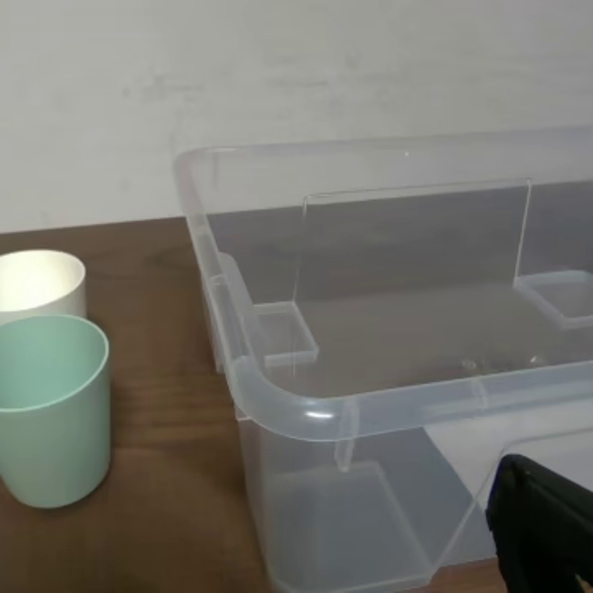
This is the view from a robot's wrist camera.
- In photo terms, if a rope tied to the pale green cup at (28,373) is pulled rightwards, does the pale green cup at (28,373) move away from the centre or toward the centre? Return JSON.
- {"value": "toward the centre"}
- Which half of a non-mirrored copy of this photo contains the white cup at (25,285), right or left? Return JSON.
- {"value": "left"}
